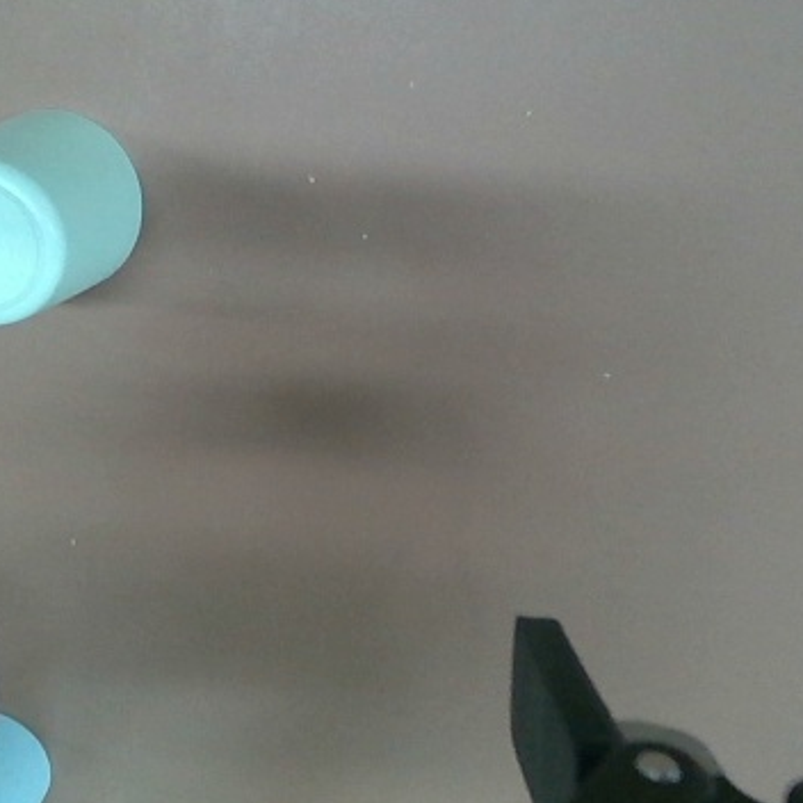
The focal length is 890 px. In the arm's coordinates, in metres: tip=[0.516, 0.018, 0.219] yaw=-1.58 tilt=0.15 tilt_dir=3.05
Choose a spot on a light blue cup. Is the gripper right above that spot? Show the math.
Light blue cup: pixel (28, 215)
Spot straight below the gripper: (296, 316)
Offset right in the image: about -0.083 m
Offset up in the image: about 0.058 m
Image right, in the arm's axes = (cos(yaw), sin(yaw)) = (cos(-1.58), sin(-1.58)) = (-0.009, -1.000)
Image up, in the arm's axes = (-sin(yaw), cos(yaw)) = (1.000, -0.009)
Move = offset right * image right + offset up * image up = -0.083 * (-0.009, -1.000) + 0.058 * (1.000, -0.009) = (0.059, 0.082) m
Target = tip + move = (0.516, 0.018) + (0.059, 0.082) = (0.575, 0.100) m
Length of the move = sqrt(0.059^2 + 0.082^2) = 0.101 m
Lined up (within 0.02 m)? 0.101 >= 0.02, so no
